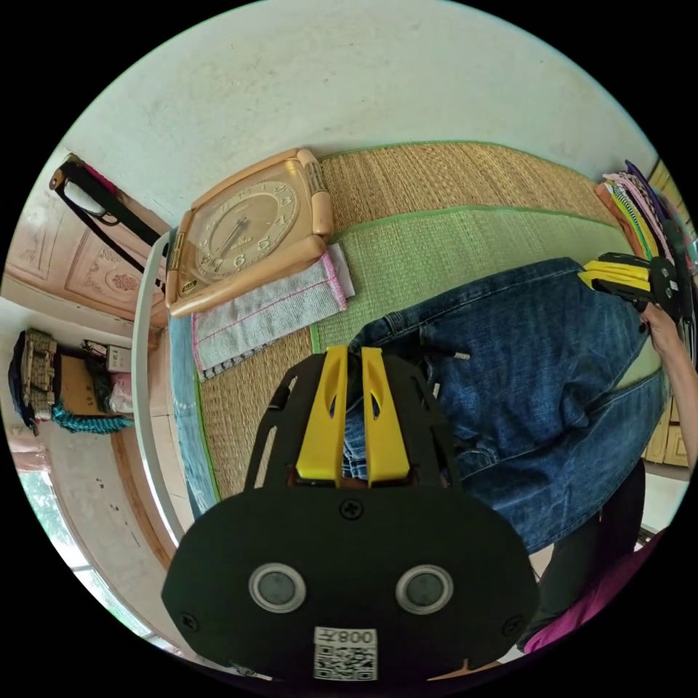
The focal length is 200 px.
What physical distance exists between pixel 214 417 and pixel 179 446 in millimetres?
184

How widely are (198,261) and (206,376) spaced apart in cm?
28.6

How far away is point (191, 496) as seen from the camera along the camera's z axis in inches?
14.91

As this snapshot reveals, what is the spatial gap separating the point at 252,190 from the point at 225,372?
1.567 feet

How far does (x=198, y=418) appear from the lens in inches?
15.31

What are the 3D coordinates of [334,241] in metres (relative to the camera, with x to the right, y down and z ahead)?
(-0.039, -0.240, 0.392)

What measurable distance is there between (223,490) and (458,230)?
80.0cm

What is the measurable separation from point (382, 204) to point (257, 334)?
39.5cm

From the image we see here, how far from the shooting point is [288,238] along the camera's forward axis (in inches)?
14.15

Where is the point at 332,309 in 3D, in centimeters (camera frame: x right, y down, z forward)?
(-3.5, -8.1, 35.1)

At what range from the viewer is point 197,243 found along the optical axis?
40.2 cm

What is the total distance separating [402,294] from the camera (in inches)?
14.27

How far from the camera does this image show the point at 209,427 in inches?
15.24

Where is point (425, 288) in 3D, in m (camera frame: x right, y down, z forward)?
(0.136, -0.126, 0.358)

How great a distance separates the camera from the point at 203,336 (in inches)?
15.32

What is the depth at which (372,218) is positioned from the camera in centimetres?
39.0

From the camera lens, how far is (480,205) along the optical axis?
36.2 centimetres

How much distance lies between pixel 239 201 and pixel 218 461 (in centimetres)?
65.8
